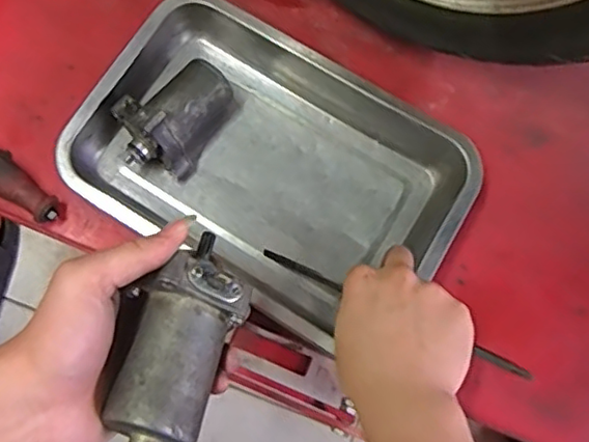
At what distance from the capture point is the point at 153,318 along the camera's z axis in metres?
0.33

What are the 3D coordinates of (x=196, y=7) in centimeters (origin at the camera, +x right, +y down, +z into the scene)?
(-8.8, -19.2, 55.7)

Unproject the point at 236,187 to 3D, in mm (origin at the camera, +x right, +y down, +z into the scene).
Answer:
(-52, -30, 560)

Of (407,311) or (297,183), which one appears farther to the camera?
(297,183)

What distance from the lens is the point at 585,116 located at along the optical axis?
60.7 cm

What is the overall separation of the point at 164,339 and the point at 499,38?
0.37m

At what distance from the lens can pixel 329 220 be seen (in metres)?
0.56

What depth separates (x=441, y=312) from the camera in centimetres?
43.5

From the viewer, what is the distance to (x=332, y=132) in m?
0.58

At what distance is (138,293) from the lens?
338mm

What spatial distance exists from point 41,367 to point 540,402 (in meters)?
0.41

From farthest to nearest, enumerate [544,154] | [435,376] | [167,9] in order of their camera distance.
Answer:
[544,154] → [167,9] → [435,376]

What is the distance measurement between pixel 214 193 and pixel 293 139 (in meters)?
0.09

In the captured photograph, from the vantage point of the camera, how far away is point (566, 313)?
570mm

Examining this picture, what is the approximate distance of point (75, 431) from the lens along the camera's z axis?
0.30m

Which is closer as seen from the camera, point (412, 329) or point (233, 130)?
point (412, 329)

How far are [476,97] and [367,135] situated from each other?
11.1cm

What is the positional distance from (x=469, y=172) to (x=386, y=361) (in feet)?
0.64

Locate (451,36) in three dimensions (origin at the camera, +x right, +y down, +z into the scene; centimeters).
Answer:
(13.1, -15.7, 55.3)

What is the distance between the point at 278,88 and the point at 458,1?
169mm

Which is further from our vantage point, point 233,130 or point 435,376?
point 233,130

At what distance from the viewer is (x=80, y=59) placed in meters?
0.57

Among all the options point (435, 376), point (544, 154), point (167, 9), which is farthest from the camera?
point (544, 154)
